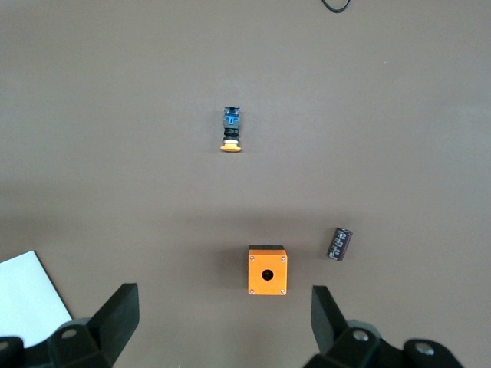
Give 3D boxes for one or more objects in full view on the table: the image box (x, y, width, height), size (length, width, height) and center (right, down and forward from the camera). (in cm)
- orange box: [248, 245, 40, 50]; [8.2, 7.3, 6.0]; [4.2, 16.5, 58.6] cm
- black cylindrical capacitor: [327, 228, 26, 33]; [6.3, 2.8, 2.7]; [18.8, 12.0, 59.5] cm

